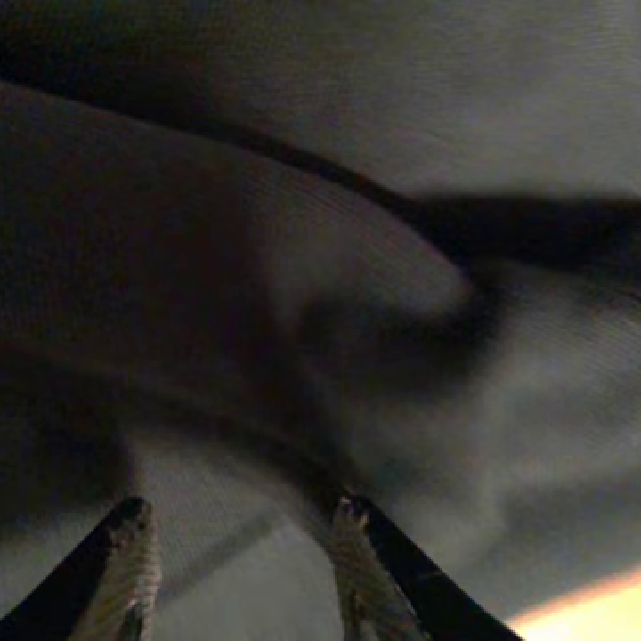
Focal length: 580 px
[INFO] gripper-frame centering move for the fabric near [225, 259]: 0.3 centimeters to the left, then 3.9 centimeters up
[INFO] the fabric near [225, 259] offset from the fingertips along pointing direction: 2.2 centimeters
